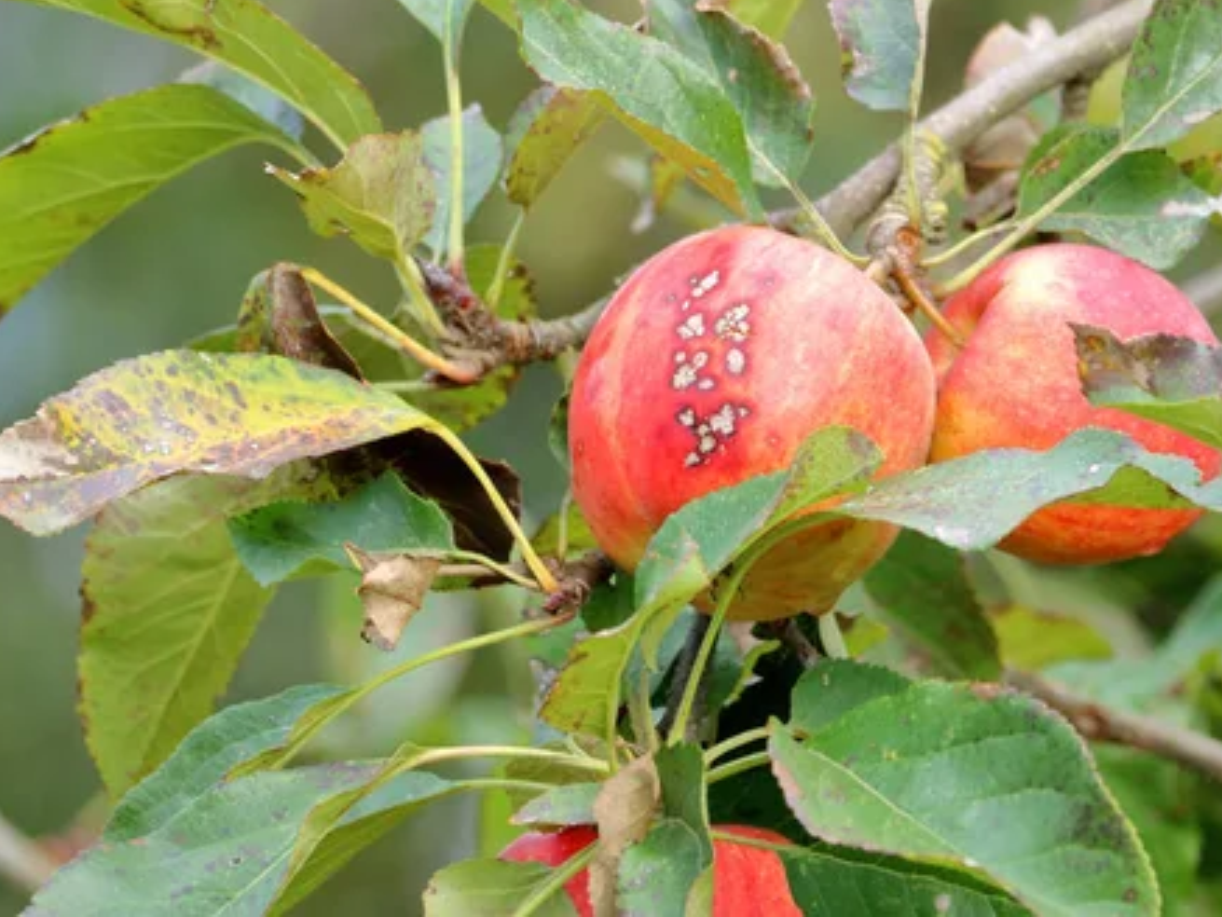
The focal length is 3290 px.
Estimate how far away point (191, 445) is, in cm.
56.5
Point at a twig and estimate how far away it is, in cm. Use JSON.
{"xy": [1203, 759], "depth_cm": 78.1}
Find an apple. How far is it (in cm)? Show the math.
Position in the image: (742, 398)
Edges: (580, 507), (893, 303)
Apparent span = sqrt((893 - 580)^2 + (507 - 303)^2) = 374 px
Actual span: about 6.5 cm
Depth = focal length * actual span / apparent span = 3290 * 6.5 / 374 = 57.2 cm
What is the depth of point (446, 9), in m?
0.691
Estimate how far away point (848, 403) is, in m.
0.562
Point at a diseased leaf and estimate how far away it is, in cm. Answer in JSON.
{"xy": [174, 429], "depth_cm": 56.8}
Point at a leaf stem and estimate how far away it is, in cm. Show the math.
Position in the image: (387, 328)
Edges: (303, 269), (465, 381)
Apparent span = sqrt((465 - 303)^2 + (381 - 269)^2) = 197 px
Actual span: about 3.8 cm
Depth = focal length * actual span / apparent span = 3290 * 3.8 / 197 = 63.5 cm
